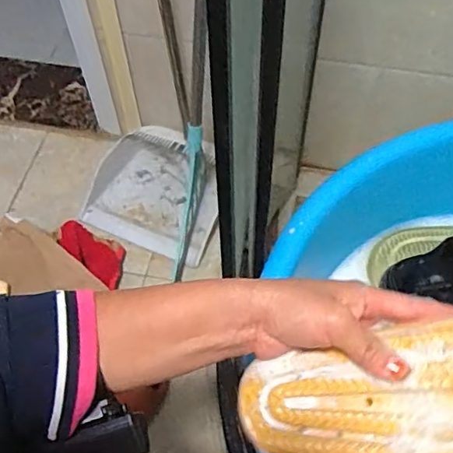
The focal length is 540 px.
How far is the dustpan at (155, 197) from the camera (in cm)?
103.4
